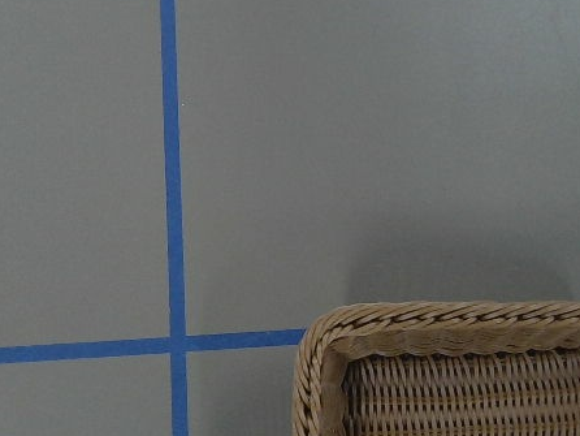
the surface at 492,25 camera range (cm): 47
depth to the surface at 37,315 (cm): 40
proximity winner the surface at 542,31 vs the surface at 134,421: surface at 134,421
